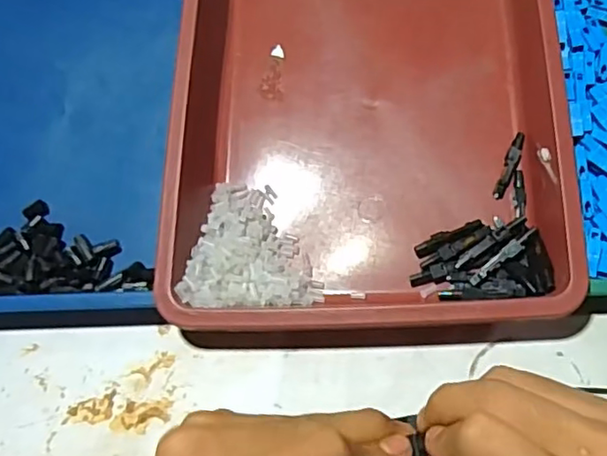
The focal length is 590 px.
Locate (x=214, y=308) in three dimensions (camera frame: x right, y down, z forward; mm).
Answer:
(-53, 50, 385)

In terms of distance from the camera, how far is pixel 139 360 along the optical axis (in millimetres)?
405

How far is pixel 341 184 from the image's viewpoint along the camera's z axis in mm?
436

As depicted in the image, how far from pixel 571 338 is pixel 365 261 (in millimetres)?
147

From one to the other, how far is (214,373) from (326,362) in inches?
2.84

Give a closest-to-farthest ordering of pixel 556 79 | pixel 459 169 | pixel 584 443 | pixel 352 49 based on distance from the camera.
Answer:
pixel 584 443, pixel 556 79, pixel 459 169, pixel 352 49

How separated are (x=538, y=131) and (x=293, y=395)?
0.25 m

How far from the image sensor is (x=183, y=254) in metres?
0.40

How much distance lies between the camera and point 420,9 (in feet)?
1.52

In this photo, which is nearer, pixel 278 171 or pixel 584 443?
pixel 584 443

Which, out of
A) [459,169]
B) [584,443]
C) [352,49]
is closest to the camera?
[584,443]

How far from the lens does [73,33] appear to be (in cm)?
51.0

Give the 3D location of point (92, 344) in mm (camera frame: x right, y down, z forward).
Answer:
(-136, 76, 419)

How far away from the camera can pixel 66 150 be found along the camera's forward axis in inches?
18.98

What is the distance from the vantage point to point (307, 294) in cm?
40.9

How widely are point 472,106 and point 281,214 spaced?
0.545 feet

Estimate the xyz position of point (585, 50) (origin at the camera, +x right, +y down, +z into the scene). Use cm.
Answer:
(21.6, -13.6, 41.9)

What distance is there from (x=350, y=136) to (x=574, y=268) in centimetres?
19.1

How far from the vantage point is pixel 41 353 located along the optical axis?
16.69 inches

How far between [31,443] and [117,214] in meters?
0.16

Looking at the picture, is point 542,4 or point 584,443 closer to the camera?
point 584,443

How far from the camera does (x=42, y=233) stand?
46.0 centimetres

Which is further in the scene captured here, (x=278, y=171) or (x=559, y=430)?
(x=278, y=171)
